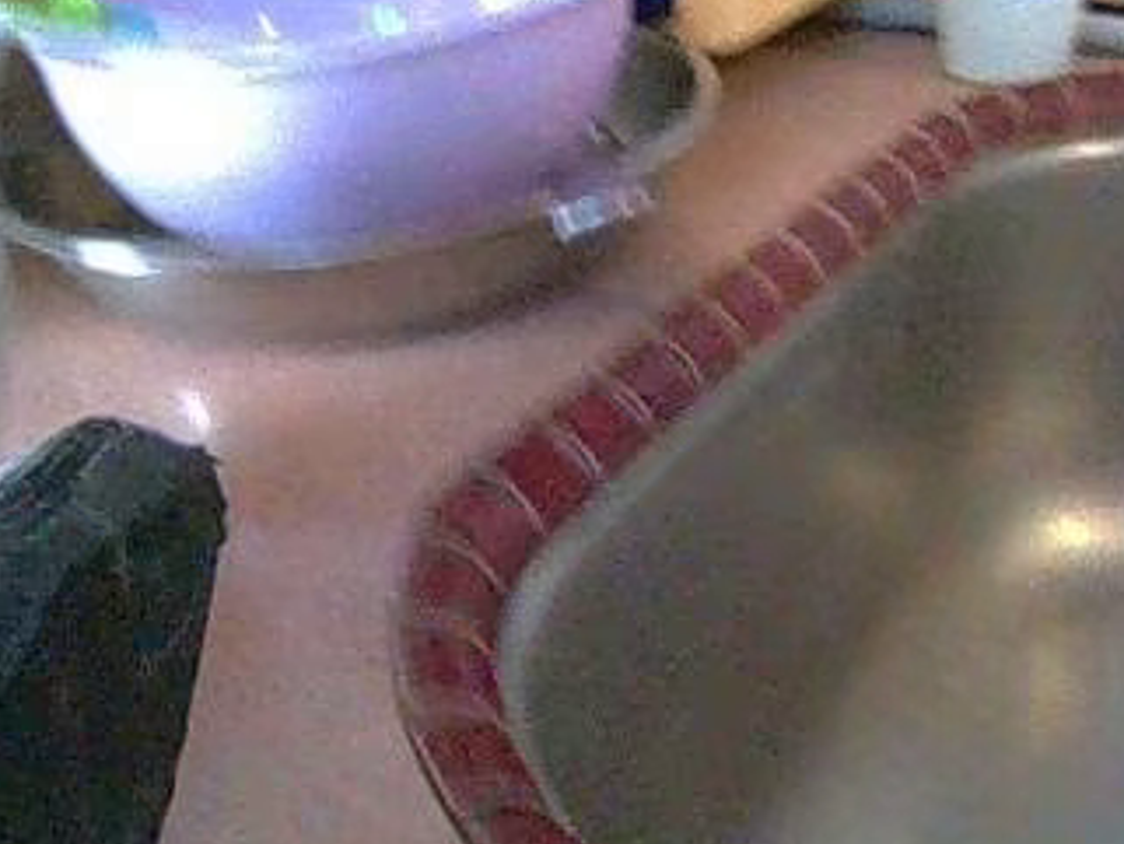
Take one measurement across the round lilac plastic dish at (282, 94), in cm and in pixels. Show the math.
Actual size ≈ 12.3 cm
Endpoints: (71, 131), (623, 36)
Size in pixels = √((623 − 71)² + (131 − 36)²) = 560 px
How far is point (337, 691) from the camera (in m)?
0.206
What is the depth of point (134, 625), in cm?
8.1
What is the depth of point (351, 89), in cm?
27.8
